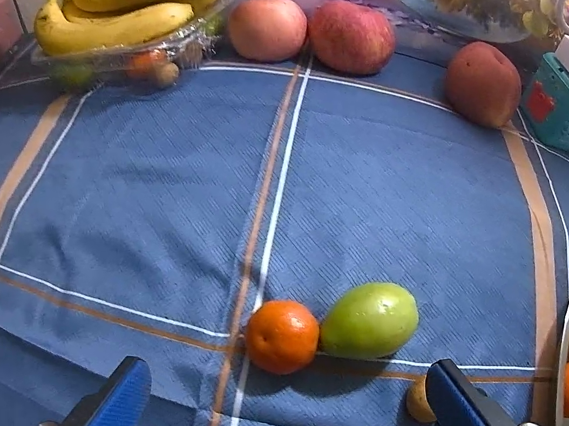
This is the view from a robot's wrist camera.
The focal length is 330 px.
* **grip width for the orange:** 36 millimetres
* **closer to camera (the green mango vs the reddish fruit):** the green mango
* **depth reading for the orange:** 147 millimetres
